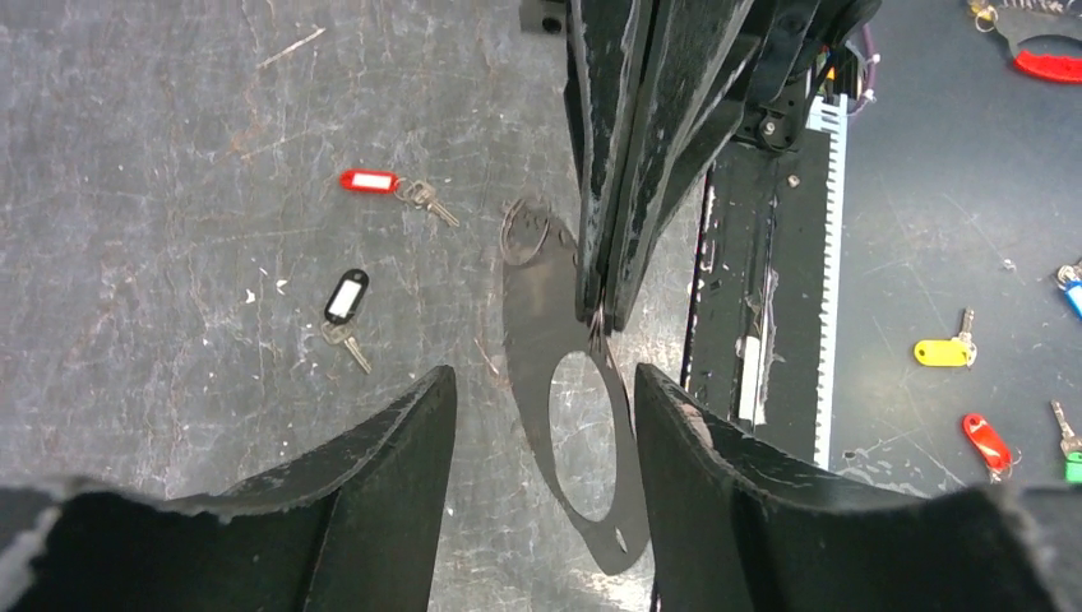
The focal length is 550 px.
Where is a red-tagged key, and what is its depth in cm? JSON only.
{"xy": [370, 181], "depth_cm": 45.9}
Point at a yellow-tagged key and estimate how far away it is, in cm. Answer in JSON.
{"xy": [941, 353], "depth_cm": 47.8}
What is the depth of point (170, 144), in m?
0.45
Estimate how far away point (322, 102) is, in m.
0.48
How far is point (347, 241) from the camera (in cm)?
44.9
